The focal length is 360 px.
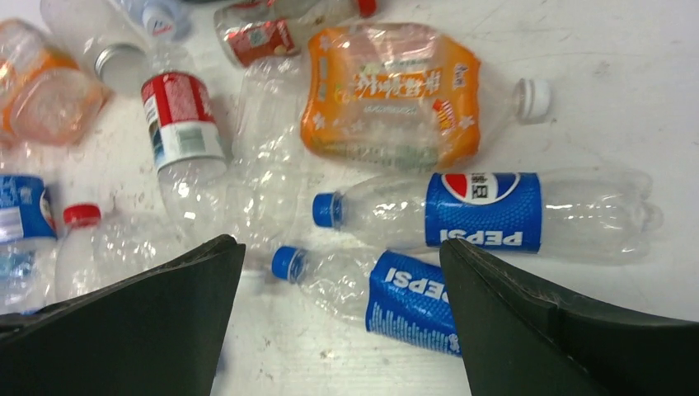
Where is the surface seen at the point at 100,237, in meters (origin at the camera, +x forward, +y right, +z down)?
(0.365, -0.254, 0.041)

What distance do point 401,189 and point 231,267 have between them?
169mm

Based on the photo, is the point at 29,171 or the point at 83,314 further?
the point at 29,171

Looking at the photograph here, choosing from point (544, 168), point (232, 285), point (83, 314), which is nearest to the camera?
point (83, 314)

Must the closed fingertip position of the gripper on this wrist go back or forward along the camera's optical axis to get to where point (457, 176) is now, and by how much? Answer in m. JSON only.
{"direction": "forward", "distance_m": 0.110}

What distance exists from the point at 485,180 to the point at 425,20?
0.576 feet

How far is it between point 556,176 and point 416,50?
5.51 inches

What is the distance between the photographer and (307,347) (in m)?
0.319

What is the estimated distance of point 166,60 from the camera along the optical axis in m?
0.338

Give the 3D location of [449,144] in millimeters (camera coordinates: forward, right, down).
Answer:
(267, 77, -39)

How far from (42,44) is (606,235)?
555 millimetres

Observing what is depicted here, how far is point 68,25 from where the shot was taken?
375 millimetres

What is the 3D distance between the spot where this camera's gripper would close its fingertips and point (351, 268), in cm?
13.7

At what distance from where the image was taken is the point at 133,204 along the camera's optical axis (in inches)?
15.66

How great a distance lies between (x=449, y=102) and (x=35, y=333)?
0.862 ft

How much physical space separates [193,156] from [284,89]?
0.372 feet

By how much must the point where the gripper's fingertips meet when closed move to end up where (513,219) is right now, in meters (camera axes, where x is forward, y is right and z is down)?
(0.085, 0.113, -0.004)

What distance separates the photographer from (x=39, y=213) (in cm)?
40.1

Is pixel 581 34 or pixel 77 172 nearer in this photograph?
pixel 581 34

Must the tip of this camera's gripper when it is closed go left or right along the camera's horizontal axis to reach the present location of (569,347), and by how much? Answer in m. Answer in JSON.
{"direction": "right", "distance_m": 0.044}

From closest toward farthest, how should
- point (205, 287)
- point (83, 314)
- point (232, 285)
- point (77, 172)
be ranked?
point (83, 314)
point (205, 287)
point (232, 285)
point (77, 172)

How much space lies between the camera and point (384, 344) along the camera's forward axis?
30.1 cm

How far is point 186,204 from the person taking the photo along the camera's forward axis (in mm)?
319

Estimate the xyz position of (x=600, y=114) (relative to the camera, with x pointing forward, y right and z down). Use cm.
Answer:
(28.0, 20.1, -6.6)

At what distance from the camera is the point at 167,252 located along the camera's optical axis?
14.69 inches

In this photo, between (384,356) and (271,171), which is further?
(271,171)

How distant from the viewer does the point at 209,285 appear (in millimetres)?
116
